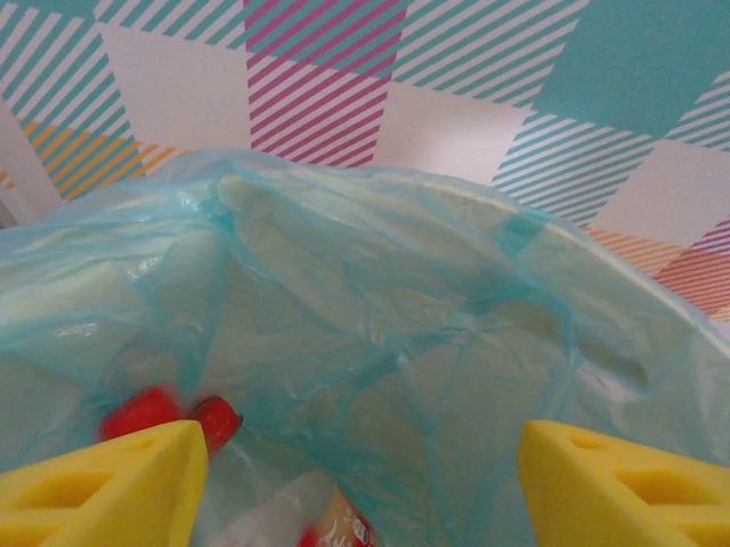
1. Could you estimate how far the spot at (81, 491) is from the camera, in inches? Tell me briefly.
The spot at (81, 491) has a depth from the camera of 3 inches.
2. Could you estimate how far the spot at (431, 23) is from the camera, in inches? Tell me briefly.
The spot at (431, 23) has a depth from the camera of 9 inches.
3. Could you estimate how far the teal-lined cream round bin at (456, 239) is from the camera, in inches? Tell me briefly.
The teal-lined cream round bin at (456, 239) has a depth from the camera of 6 inches.
